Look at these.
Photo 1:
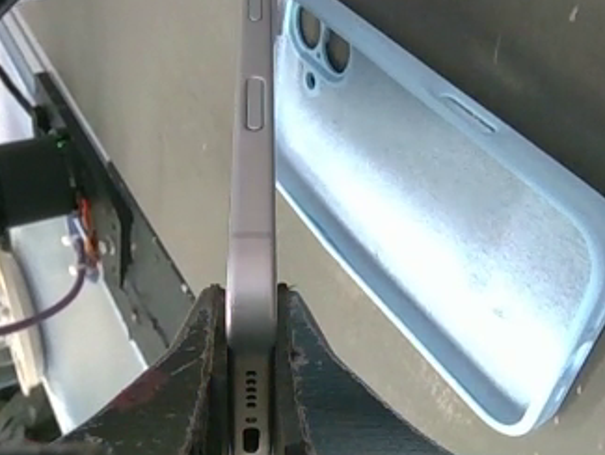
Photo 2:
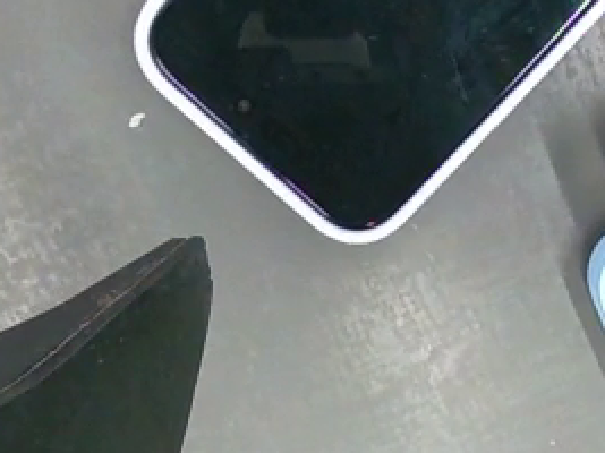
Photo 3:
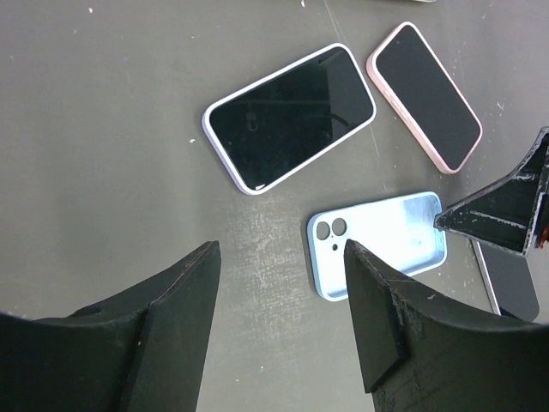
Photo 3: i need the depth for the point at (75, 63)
About 21.9 centimetres
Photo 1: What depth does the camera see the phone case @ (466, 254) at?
About 20.8 centimetres
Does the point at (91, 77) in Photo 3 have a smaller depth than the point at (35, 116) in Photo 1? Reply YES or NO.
YES
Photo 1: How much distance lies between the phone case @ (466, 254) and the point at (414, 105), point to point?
About 4.5 centimetres
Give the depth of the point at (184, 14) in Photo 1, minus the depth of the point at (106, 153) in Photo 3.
10.8 centimetres
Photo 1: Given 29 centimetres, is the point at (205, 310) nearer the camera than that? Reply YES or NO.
YES
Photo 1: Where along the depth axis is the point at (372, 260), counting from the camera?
About 24.6 centimetres
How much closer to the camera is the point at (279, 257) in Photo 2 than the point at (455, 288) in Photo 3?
14.2 centimetres
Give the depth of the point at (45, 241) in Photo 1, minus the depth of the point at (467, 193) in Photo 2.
53.5 centimetres
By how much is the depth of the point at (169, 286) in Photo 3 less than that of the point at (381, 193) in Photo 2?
11.0 centimetres
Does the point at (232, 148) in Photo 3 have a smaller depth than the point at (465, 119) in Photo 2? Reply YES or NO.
NO
